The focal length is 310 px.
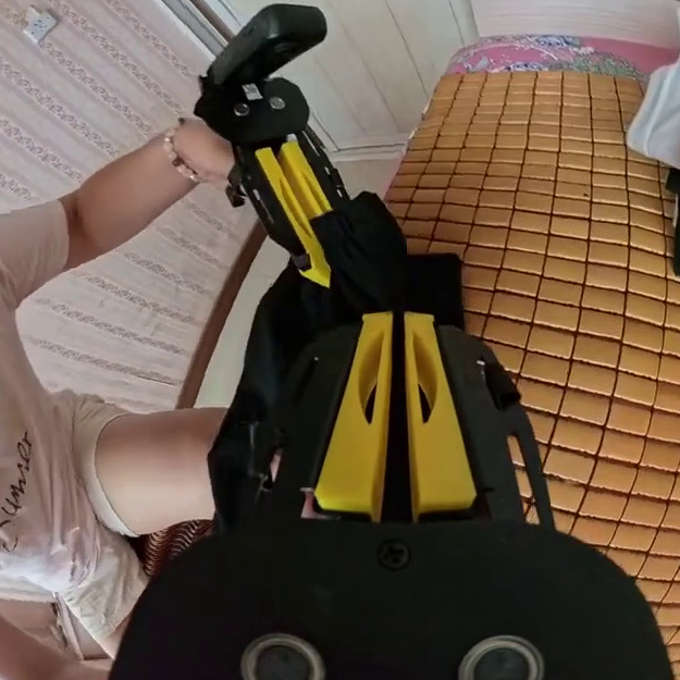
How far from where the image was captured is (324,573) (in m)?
0.046

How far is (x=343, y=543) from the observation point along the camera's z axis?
50 millimetres

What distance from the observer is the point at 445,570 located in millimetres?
43

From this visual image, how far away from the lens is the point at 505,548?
1.70 inches

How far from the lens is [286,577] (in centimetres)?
4.6

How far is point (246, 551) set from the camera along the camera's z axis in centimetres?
5.0

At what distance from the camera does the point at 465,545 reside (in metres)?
0.046

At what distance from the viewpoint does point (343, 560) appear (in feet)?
0.156

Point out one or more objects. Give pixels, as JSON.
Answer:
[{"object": "woven bamboo mat", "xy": [633, 326]}]
